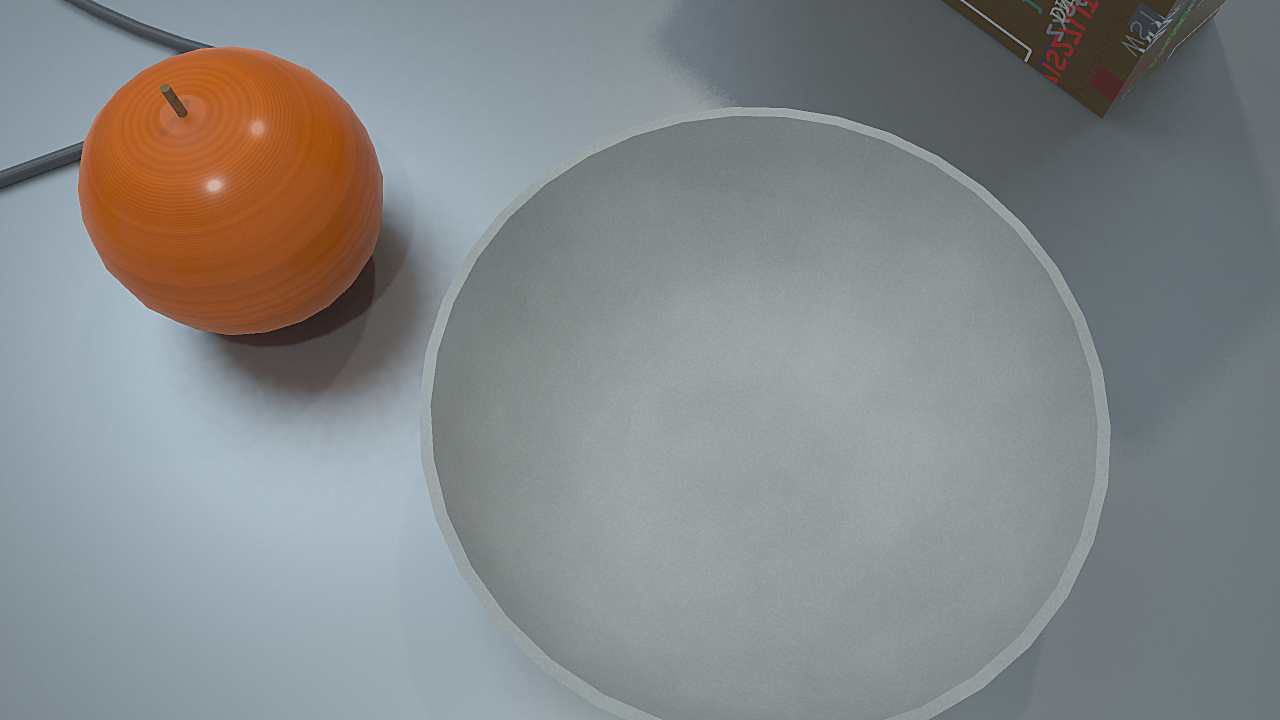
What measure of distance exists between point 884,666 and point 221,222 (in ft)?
0.65

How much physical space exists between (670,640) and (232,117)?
173 millimetres

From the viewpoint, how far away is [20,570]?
294 mm

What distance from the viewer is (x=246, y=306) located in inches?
10.93

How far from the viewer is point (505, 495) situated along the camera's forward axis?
0.902 feet

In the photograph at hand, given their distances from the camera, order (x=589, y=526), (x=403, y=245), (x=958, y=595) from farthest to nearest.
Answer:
(x=403, y=245) → (x=589, y=526) → (x=958, y=595)

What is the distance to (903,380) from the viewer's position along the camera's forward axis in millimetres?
302

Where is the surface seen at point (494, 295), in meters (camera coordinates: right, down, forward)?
(-0.040, -0.018, 0.285)

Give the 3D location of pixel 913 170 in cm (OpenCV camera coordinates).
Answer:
(7.5, -5.2, 28.8)

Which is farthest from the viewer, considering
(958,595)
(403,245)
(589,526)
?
(403,245)

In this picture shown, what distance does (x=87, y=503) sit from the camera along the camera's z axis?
0.989 ft

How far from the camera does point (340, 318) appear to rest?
0.32 m

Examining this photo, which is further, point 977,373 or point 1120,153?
point 1120,153

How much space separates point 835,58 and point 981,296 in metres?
0.11

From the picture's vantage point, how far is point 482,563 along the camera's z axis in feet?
0.82

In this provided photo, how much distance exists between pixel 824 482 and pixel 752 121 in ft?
0.34

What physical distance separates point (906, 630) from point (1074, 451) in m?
0.06

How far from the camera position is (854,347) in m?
0.31

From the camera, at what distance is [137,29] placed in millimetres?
365

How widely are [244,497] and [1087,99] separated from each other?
29.2cm

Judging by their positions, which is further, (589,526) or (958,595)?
(589,526)

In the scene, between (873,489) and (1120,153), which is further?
(1120,153)

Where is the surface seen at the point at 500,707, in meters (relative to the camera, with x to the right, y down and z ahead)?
(-0.037, 0.092, 0.276)
